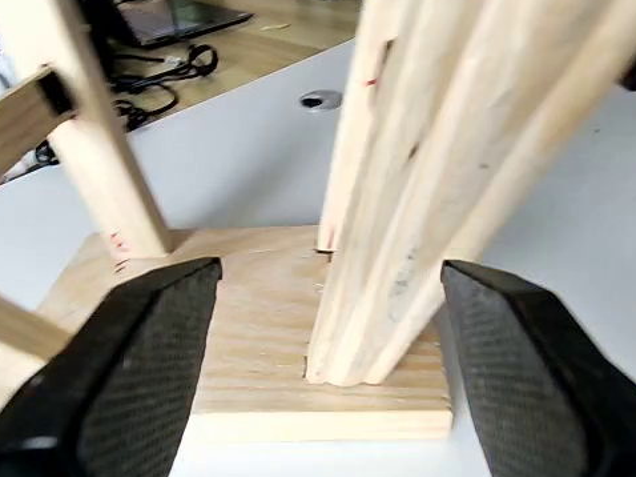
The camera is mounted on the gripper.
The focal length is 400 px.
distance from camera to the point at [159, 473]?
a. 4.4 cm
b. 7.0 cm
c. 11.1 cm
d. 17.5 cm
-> b
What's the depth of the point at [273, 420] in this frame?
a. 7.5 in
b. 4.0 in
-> a
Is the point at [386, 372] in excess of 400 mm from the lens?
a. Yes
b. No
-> b
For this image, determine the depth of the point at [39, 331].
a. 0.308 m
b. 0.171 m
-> b
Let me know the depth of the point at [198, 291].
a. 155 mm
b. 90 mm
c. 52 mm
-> b
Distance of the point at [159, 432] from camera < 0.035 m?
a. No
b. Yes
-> a
